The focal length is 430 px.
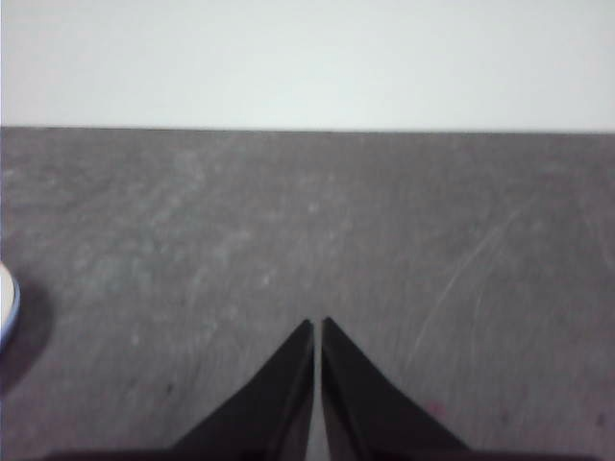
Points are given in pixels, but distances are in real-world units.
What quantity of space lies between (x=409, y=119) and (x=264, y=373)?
661mm

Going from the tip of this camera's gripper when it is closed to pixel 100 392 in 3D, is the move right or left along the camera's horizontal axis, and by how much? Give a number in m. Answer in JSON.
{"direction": "left", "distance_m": 0.131}

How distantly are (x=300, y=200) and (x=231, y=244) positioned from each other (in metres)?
0.11

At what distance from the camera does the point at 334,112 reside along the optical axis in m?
0.70

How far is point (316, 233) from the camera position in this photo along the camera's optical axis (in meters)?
0.43

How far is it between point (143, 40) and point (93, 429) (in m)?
0.60

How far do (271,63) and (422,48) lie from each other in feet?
0.74

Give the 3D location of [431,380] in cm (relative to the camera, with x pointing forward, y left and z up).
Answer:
(27.2, -7.3, -9.5)

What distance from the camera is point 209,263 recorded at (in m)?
0.38

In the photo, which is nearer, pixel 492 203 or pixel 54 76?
pixel 492 203

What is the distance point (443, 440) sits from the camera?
6.8 centimetres

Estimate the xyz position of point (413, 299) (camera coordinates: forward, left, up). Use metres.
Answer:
(0.340, -0.077, -0.055)

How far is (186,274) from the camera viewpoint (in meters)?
0.37

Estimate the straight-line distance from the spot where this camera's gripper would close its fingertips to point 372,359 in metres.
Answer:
0.18

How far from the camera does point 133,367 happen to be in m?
0.28

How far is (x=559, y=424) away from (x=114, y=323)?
0.29 metres

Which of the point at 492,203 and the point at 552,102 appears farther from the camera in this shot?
the point at 552,102

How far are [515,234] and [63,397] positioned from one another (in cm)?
39.3

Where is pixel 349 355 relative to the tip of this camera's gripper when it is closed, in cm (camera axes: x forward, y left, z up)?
(-2.6, -0.7, 0.1)

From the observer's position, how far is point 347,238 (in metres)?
0.42

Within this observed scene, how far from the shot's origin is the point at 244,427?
0.236 feet

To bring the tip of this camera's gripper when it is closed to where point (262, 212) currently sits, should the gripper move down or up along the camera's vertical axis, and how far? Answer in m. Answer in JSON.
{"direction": "up", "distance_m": 0.047}

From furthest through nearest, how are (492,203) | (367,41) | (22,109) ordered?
(22,109) → (367,41) → (492,203)

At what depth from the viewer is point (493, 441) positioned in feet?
0.77

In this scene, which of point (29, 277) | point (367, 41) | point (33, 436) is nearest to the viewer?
point (33, 436)

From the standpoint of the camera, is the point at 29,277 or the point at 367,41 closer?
the point at 29,277

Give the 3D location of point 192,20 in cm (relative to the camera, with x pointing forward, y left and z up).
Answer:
(64.5, 18.1, 30.9)
